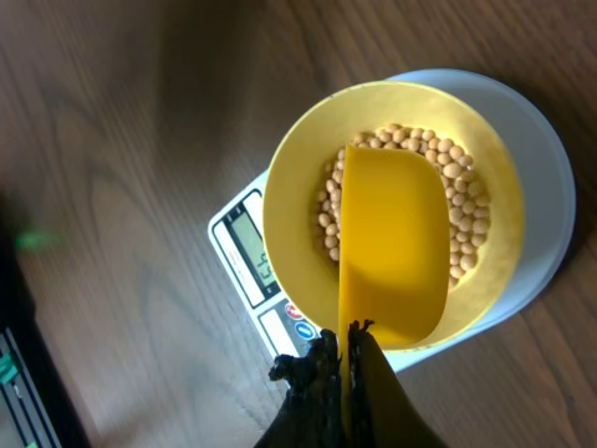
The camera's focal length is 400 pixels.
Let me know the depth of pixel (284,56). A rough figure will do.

It's about 28 cm away.

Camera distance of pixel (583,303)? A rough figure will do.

Maybe 21 cm.

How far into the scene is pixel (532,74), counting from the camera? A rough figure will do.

21 cm or so.

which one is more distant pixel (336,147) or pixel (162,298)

My answer is pixel (162,298).

